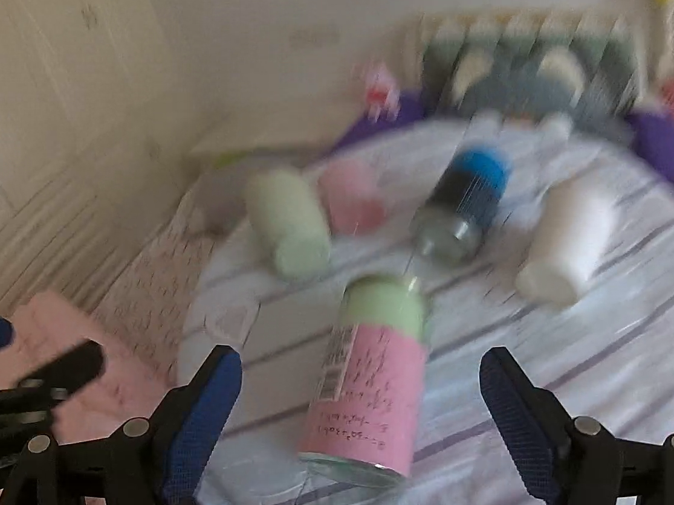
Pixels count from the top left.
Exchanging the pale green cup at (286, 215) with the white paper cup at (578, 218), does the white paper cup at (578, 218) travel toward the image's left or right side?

left

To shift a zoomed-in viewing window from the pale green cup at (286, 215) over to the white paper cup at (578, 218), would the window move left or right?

right

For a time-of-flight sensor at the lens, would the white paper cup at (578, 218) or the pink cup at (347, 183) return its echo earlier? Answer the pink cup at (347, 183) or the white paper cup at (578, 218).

the white paper cup

